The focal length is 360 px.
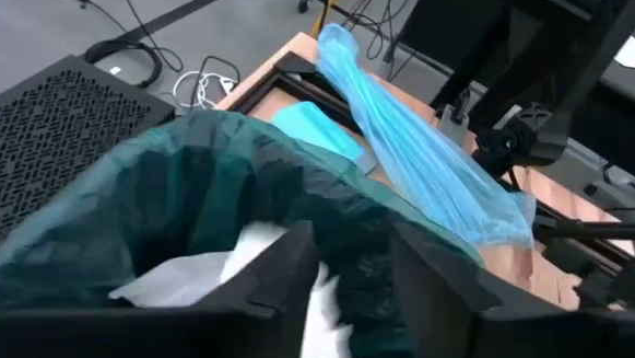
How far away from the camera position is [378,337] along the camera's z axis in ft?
0.657

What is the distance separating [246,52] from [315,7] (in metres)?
0.737

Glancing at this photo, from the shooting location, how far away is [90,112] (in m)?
0.660

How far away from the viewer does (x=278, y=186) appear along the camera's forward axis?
0.198m

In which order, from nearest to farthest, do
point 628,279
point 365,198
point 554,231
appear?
point 365,198, point 628,279, point 554,231

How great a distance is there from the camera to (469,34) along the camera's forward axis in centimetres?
201.4

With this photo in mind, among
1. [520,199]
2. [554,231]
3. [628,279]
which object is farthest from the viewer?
[554,231]

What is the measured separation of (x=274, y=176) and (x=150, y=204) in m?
0.065

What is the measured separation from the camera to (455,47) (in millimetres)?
2107

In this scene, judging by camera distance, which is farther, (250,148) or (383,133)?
(383,133)

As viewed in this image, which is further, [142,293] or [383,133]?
[383,133]

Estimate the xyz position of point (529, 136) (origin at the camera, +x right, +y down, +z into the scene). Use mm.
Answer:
(276, -55, 452)

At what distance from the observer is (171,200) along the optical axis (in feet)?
0.637

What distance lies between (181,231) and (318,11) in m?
2.275

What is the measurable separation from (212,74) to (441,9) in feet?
4.483

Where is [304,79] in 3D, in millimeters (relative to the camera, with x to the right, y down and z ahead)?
(-21, -163, 583)

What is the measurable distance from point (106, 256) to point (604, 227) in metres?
0.638

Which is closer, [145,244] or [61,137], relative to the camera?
[145,244]

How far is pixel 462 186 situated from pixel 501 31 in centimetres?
86.5

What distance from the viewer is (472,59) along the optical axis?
3.967ft

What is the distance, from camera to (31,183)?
0.552m

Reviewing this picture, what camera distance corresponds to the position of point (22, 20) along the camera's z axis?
1426 mm

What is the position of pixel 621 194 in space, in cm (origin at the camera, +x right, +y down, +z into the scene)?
(179.2, 9.0, 203.2)
